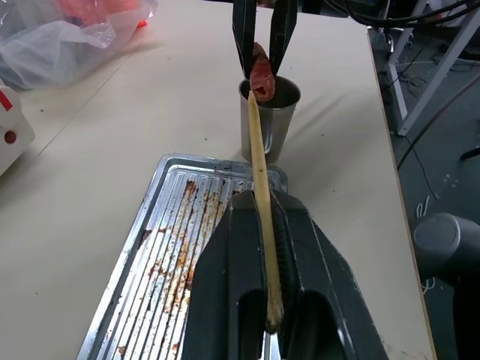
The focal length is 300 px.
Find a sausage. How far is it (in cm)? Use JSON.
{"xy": [262, 80], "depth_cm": 19.0}
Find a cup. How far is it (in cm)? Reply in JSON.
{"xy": [275, 112], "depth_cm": 27.8}
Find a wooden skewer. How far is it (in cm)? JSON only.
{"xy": [260, 176], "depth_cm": 9.6}
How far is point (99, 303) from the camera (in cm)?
22.1
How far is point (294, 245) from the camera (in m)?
0.066
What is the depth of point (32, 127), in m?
0.367
